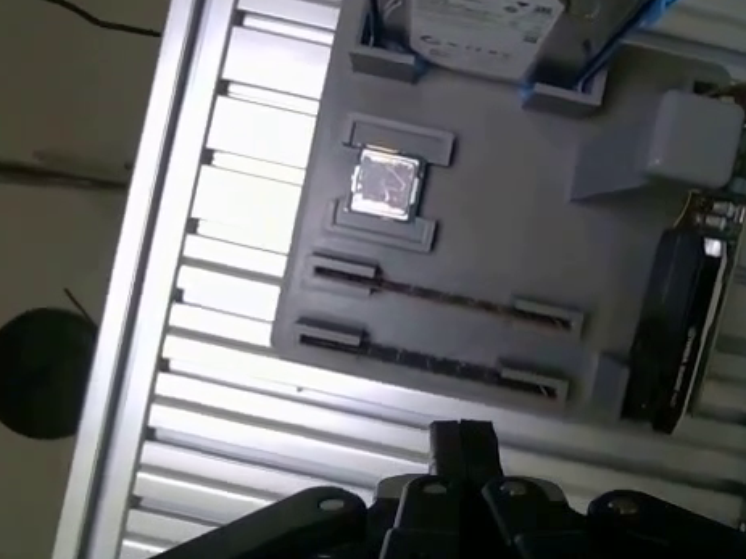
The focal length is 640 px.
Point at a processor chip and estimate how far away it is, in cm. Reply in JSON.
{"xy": [387, 178], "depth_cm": 33.5}
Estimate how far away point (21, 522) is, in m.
1.190
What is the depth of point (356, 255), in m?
0.343
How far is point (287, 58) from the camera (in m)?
0.352
